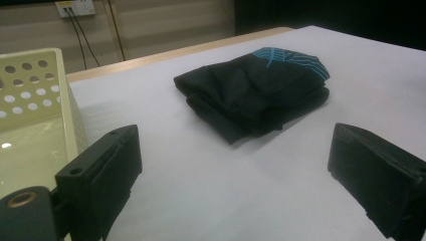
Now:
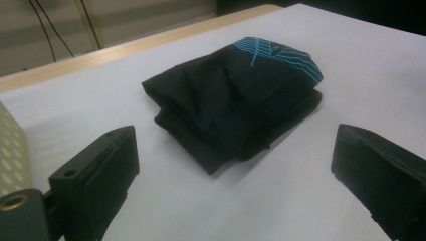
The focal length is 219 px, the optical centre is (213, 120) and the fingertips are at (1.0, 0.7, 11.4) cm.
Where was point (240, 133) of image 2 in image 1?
[257, 109]
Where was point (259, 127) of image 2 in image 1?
[273, 106]
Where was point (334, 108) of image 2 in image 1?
[341, 104]
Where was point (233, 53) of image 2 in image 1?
[252, 59]
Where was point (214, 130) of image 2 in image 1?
[236, 107]
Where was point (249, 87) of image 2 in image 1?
[265, 82]
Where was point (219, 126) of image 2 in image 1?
[240, 104]
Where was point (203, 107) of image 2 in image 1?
[227, 93]
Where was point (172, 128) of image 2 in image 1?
[201, 106]
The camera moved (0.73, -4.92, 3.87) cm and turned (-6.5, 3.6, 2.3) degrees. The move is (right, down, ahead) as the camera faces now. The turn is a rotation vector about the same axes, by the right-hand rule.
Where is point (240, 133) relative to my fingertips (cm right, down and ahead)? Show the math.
Same point in image 1: (257, 109)
Lens distortion: small
Corrected for the turn = (257, 109) rotated by (6.5, -3.6, -2.3) degrees = (242, 83)
Disparity in y = 83 - 133 = -50 px
Pixels from centre = 83 - 120 = -37 px
Depth = (focal length * move down - pixels from centre * move ahead) / disparity = (219 * (-4.92) - (-37) * 3.87) / (-50) = (-1077.48 - (-143.19)) / (-50) = -934.29 / (-50) = 18.7 cm
Right of the camera = (x - centre x) * depth / focal length = (240 - 213) * 18.7 / 219 = 2.3 cm
Down from the camera = (y - centre y) * depth / focal length = (133 - 120) * 18.7 / 219 = 1.1 cm
Offset = (right, down, depth) - fingertips = (2.3, 1.1, 18.7) - (1.0, 0.7, 11.4) = (1.3, 0.4, 7.3) cm
If I closed now, would that point be between the fingertips? no
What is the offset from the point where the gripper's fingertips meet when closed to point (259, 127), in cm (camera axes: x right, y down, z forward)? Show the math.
Same point in image 1: (273, 106)
Lens distortion: small
Corrected for the turn = (273, 106) rotated by (6.5, -3.6, -2.3) degrees = (258, 79)
Disparity in y = 79 - 127 = -48 px
Pixels from centre = 79 - 120 = -41 px
Depth = (focal length * move down - pixels from centre * move ahead) / disparity = (219 * (-4.92) - (-41) * 3.87) / (-48) = (-1077.48 - (-158.67)) / (-48) = -918.81 / (-48) = 19.1 cm
Right of the camera = (x - centre x) * depth / focal length = (259 - 213) * 19.1 / 219 = 4.0 cm
Down from the camera = (y - centre y) * depth / focal length = (127 - 120) * 19.1 / 219 = 0.6 cm
Offset = (right, down, depth) - fingertips = (4.0, 0.6, 19.1) - (1.0, 0.7, 11.4) = (3.0, -0.1, 7.7) cm
If I closed now, would that point be between the fingertips? no
